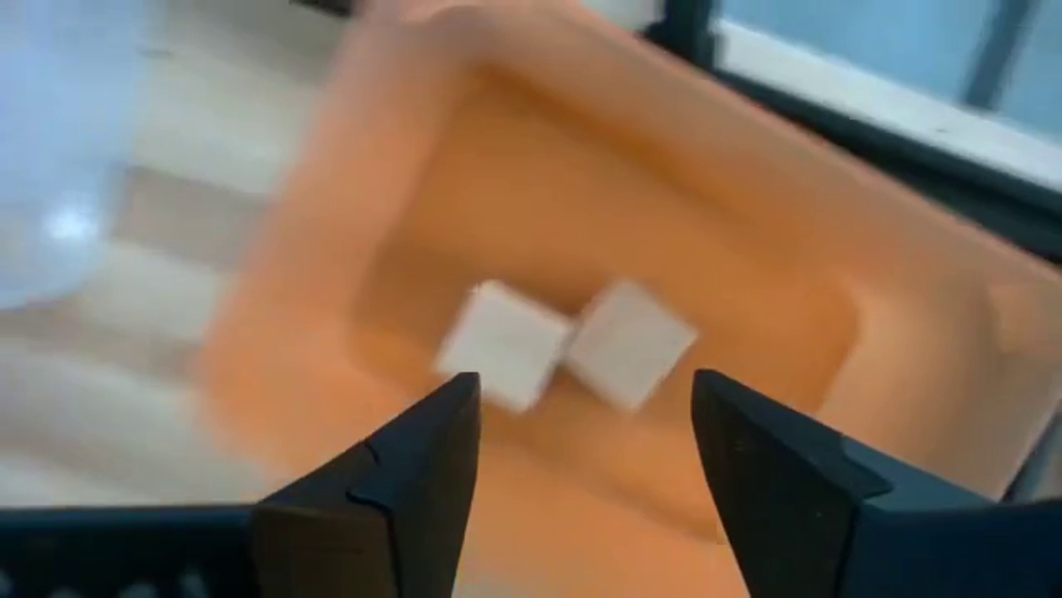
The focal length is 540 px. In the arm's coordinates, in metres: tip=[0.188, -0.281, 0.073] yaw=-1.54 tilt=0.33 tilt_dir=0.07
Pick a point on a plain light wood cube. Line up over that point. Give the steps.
Plain light wood cube: pixel (506, 339)
Spot straight below the gripper: (575, 352)
Gap right in the picture ≈ -0.022 m
Gap up in the picture ≈ 0.005 m
Picture right, in the arm's axes = (cos(yaw), sin(yaw)) = (cos(-1.54), sin(-1.54)) = (0.031, -1.000)
Picture up, in the arm's axes = (-sin(yaw), cos(yaw)) = (1.000, 0.031)
Move = gap right × picture right + gap up × picture up = -0.022 × (0.031, -1.000) + 0.005 × (1.000, 0.031) = (0.004, 0.022) m
Target = tip + move = (0.188, -0.281) + (0.004, 0.022) = (0.192, -0.259) m
Distance to move = √(0.004² + 0.022²) = 0.022 m
Lined up before moving (within 0.02 m)? 0.022 ≥ 0.02, so no
